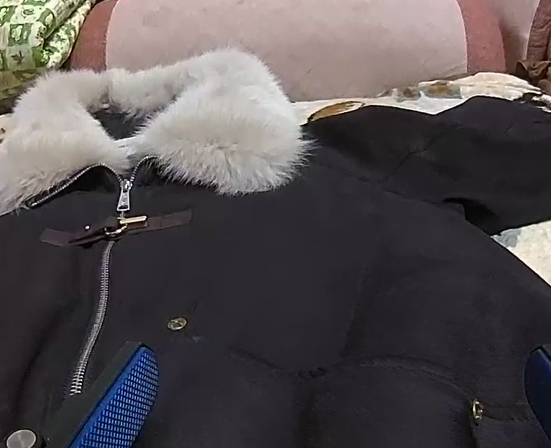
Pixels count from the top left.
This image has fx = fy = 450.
In this picture, how far from the camera is point (302, 81)? Answer in cm. Digits only.
68.0
Point (525, 56): how much farther than point (508, 396)? Answer in cm. Digits only.
55.2
Would point (173, 236) be more than 70 centimetres from the camera in this shot?
nope
What's the distance from my viewpoint to point (146, 302)? Answer in cm. Digits only.
23.4
how far away is point (52, 163) from the camera in this shot
Answer in cm. Digits only.
36.1
Camera distance of point (62, 152)? Answer in cm. Digits only.
37.0
Please give distance of point (525, 56) from point (173, 236). Answer in cm. Digits only.
71.6
